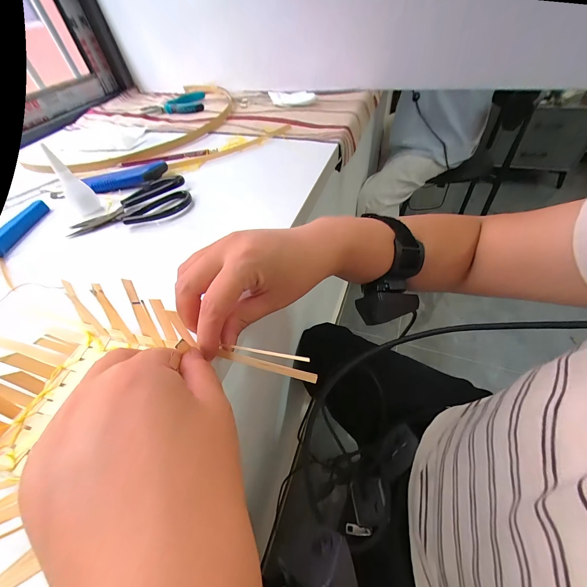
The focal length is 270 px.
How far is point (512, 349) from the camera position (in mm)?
1025

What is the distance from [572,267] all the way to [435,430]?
0.267 m

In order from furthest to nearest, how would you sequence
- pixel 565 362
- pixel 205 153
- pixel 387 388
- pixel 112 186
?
1. pixel 387 388
2. pixel 205 153
3. pixel 112 186
4. pixel 565 362

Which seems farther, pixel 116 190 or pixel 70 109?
pixel 70 109

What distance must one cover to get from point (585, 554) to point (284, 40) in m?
0.781

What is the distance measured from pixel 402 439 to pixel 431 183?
1.144 meters

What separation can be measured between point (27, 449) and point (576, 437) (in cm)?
36.3

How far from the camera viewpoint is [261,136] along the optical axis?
474 mm

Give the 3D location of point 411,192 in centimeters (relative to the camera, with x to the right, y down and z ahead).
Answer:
(51.0, -43.5, 118.5)

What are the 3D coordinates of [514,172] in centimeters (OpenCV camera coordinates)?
(127.8, -70.0, 158.5)

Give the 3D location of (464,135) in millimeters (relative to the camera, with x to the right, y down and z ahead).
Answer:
(709, -656, 1139)

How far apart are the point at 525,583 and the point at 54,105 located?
3.309ft

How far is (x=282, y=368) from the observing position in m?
0.194

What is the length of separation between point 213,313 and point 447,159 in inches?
52.80

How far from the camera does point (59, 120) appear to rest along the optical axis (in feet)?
2.026

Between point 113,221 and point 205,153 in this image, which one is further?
point 205,153

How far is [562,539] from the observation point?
6.57 inches

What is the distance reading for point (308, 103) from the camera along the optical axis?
1.782 ft

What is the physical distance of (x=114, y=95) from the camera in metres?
0.691

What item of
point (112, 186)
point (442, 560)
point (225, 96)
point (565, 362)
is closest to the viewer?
point (565, 362)

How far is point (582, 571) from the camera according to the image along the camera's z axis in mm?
155

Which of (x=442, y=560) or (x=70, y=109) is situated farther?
(x=70, y=109)

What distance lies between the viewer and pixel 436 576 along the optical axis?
29.3cm
